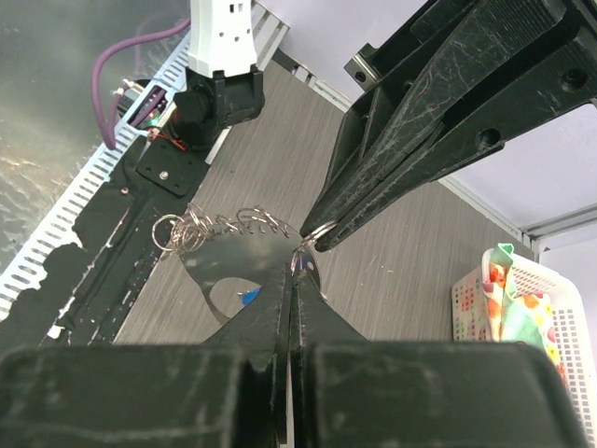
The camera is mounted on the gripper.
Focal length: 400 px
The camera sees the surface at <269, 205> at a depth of 594 mm.
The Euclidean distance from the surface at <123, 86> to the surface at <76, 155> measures 121 mm.
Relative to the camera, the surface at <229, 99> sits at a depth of 453 mm.
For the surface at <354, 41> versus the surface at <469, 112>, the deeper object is the surface at <354, 41>.
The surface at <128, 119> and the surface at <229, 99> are 163 mm apart.
